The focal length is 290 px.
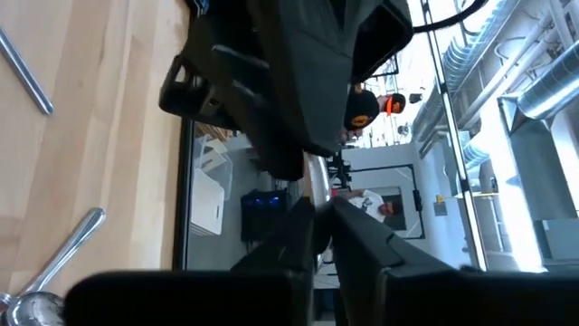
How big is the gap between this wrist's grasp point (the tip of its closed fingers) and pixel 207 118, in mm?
105

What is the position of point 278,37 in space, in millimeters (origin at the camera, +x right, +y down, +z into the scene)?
(-3, -36, 85)

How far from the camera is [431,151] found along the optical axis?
3.93 m

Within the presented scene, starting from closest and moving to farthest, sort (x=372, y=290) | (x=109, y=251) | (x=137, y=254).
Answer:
1. (x=372, y=290)
2. (x=109, y=251)
3. (x=137, y=254)

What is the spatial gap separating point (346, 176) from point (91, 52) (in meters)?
3.62

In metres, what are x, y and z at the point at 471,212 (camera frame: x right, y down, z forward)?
(2.059, 0.577, 3.270)

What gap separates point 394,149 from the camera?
4033 mm

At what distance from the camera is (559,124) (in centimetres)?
237.6

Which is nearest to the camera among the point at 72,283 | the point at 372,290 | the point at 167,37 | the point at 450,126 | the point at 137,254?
the point at 372,290

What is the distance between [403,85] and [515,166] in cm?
199.1

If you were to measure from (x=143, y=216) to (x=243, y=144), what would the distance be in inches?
111.99

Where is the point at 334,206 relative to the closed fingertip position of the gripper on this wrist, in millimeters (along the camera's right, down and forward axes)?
(4, -4, -15)

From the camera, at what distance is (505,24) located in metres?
3.01

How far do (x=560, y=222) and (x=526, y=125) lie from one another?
2.912 feet

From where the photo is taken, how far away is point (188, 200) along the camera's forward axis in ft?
1.73

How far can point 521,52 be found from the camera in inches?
106.09

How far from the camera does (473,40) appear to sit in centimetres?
324.7

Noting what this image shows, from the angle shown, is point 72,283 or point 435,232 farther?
point 435,232

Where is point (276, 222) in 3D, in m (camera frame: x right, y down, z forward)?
(-0.116, 0.605, 2.901)

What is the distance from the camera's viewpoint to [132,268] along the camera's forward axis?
0.40m

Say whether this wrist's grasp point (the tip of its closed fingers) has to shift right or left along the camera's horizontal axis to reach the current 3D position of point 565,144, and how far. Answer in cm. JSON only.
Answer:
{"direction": "right", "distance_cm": 220.4}

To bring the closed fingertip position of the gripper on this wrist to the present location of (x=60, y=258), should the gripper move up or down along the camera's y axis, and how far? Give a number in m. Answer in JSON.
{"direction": "down", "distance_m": 0.083}

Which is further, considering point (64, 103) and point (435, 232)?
point (435, 232)

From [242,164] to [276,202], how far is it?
0.57m

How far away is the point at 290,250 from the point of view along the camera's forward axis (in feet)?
0.22

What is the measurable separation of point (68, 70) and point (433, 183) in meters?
4.07

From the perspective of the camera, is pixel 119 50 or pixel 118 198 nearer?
pixel 118 198
